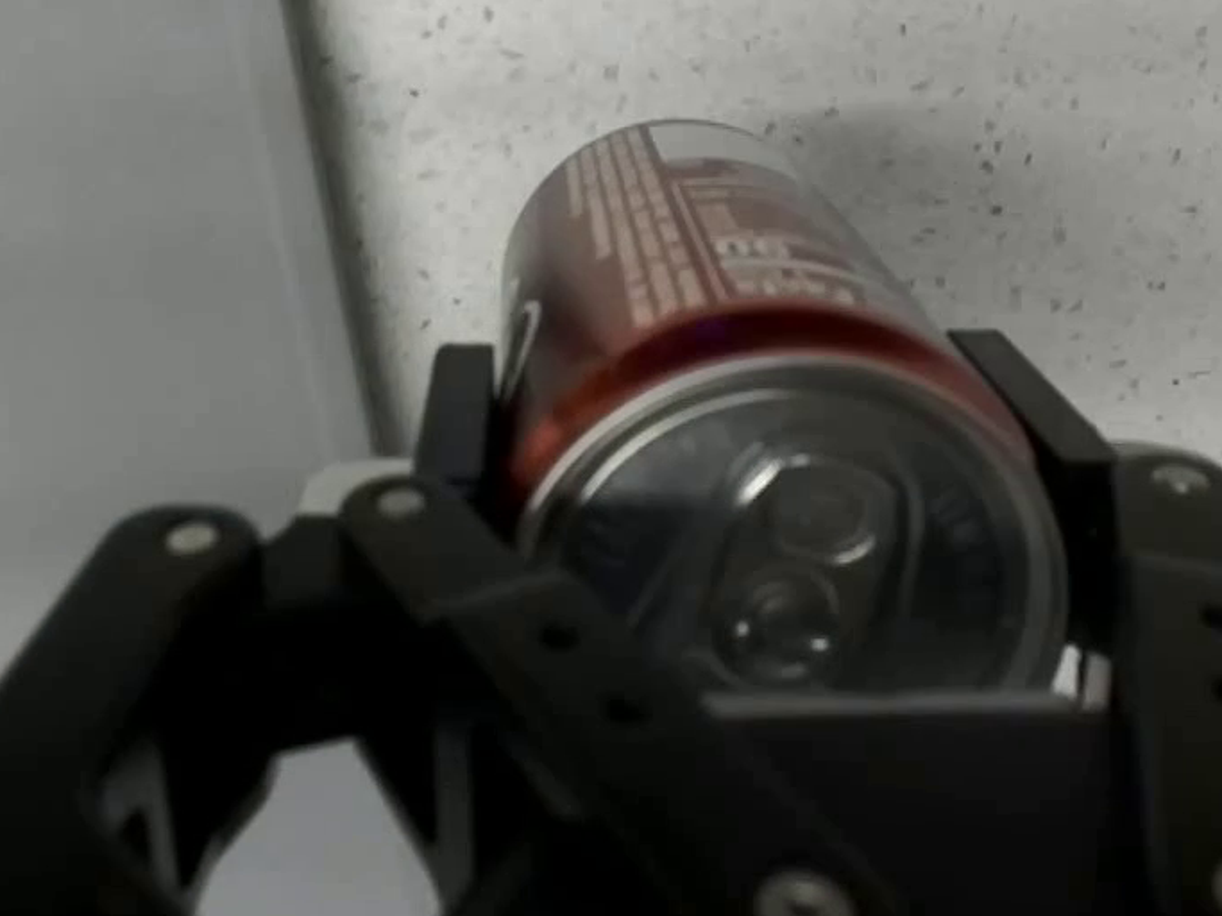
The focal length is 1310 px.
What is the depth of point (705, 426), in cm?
12.8
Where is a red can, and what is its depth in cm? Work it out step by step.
Location: (773, 478)
Edges: (508, 403), (1005, 408)
Apparent size = √((1005 - 508)² + (408 - 403)²) = 497 px
Real size ≈ 5.0 cm
Distance = focal length × real size / apparent size = 1310 × 5.0 / 497 = 13.2 cm
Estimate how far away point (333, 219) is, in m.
0.275
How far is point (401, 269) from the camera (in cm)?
28.0
